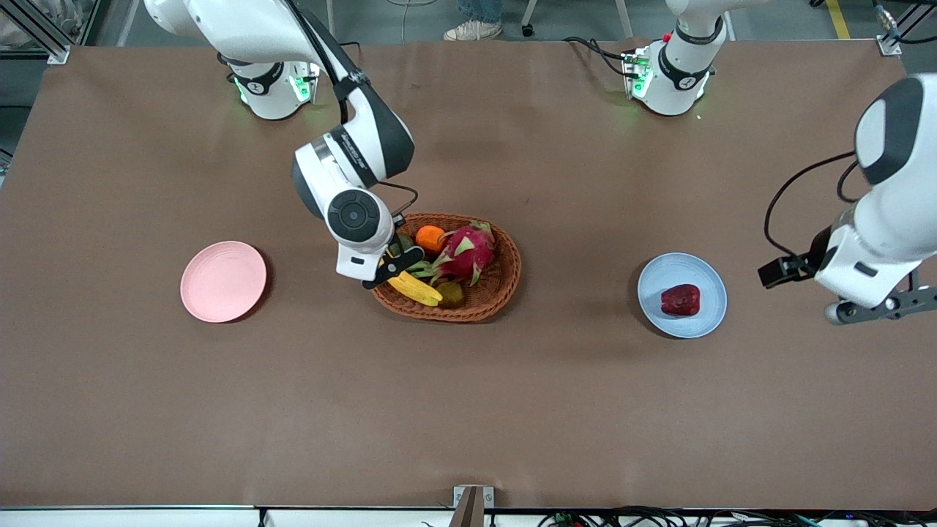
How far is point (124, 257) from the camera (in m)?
1.162
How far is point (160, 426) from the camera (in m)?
1.022
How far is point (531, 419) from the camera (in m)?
1.014
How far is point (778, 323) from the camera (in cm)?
108.1
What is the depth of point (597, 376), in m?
1.043
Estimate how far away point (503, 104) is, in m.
1.287
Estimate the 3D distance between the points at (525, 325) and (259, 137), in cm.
85.2
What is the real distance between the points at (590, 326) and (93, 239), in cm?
120.8
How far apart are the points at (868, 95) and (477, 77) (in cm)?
105.1
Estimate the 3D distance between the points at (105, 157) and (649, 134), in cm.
142.2
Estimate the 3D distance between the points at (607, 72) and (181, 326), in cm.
125.5
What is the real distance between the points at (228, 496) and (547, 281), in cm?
80.7
